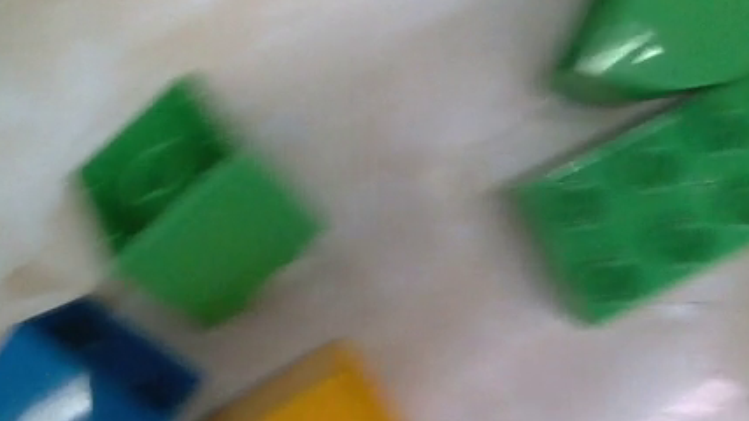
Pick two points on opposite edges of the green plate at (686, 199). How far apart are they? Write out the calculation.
True size ≈ 3.0 cm
Opposite edges: (656, 116), (725, 256)
Size in the image = √((725 − 656)² + (256 − 116)²) = 156 px
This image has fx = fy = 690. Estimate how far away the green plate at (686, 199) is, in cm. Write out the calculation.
Depth = focal length × true size ÷ size in the image = 690 × 3.0 ÷ 156 = 13.3 cm
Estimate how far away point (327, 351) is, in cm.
14.5
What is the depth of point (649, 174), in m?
0.13
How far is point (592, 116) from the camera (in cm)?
15.1
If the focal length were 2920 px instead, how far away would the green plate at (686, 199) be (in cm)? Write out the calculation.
Depth = focal length × true size ÷ size in the image = 2920 × 3.0 ÷ 156 = 56.2 cm
